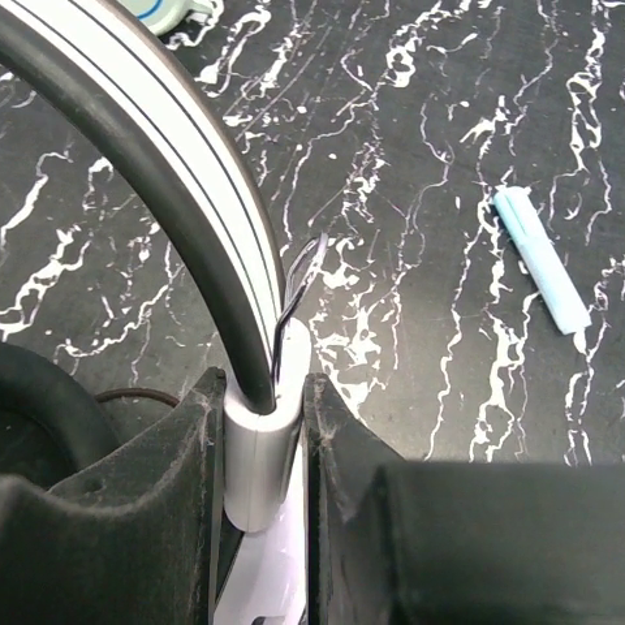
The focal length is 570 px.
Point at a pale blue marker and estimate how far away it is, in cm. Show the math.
Position in the image: (516, 208)
Opposite edges: (505, 187), (577, 330)
Size in the image = √((577 - 505)² + (330 - 187)²) = 160 px
Real size ≈ 11.7 cm
Depth = focal length · real size / size in the image = 570 · 11.7 / 160 = 41.7 cm
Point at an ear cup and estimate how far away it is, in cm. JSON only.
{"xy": [9, 419], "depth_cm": 20.8}
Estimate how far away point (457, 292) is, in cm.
40.9
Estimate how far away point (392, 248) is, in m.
0.416
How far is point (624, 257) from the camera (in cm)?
43.0
